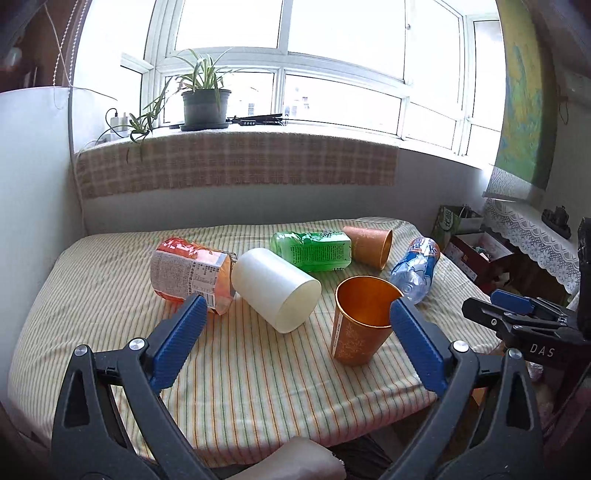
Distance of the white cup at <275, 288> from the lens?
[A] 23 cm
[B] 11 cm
A
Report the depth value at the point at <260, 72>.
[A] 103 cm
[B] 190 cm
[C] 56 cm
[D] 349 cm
A
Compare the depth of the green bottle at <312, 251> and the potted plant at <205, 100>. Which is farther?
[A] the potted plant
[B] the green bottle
A
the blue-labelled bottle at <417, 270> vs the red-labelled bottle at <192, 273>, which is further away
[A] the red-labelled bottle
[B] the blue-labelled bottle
B
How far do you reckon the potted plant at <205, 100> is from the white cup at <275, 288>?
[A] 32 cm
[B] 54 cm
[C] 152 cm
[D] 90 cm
B
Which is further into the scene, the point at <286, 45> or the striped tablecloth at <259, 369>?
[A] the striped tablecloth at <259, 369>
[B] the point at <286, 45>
B
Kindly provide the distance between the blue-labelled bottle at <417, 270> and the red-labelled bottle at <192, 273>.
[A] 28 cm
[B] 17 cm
A
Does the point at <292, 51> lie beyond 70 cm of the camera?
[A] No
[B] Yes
B
